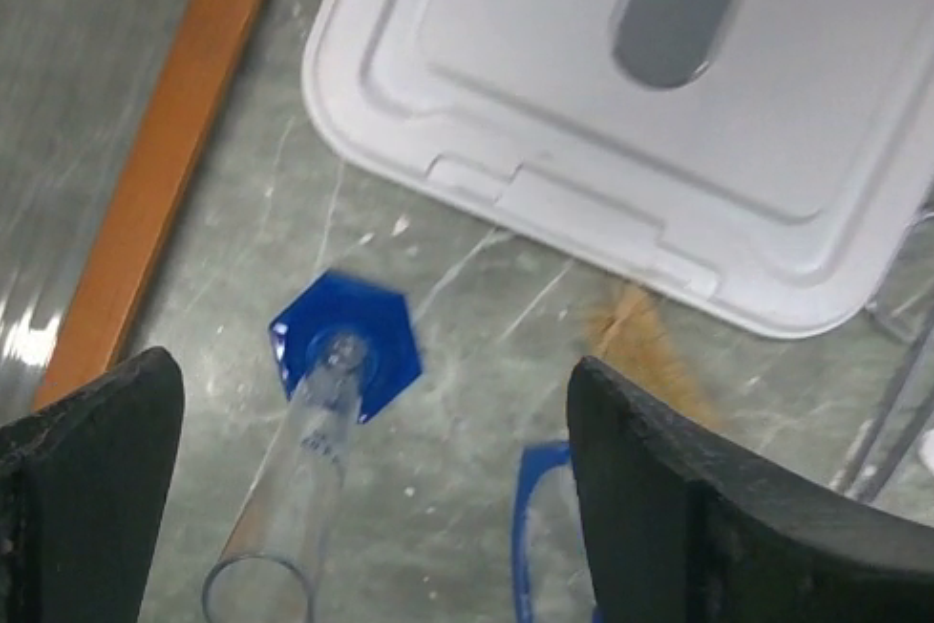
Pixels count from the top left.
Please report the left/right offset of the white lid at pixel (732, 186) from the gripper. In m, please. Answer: right by 0.116
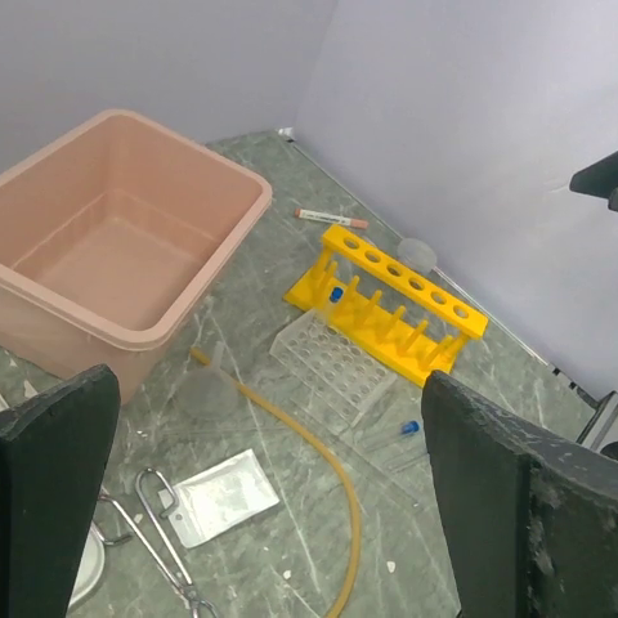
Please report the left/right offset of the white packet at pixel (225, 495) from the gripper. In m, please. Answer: left by 0.056
